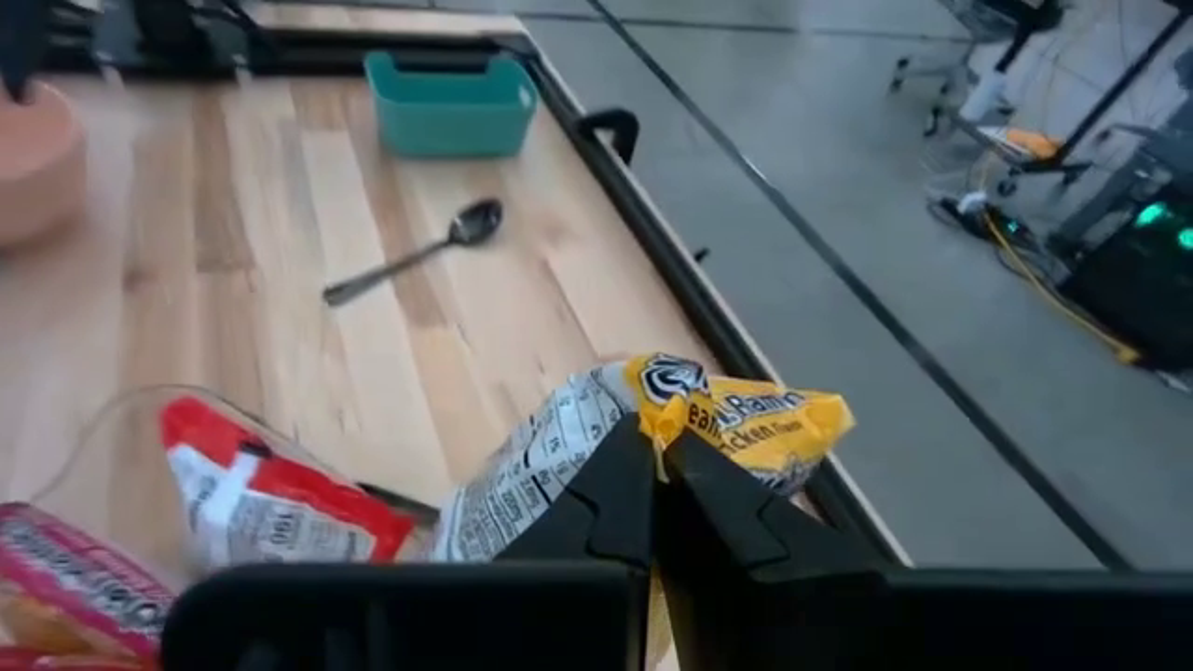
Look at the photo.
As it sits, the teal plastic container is 6.0 cm tall.
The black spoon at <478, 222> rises 2.2 cm from the table.
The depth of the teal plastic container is 56.8 cm.
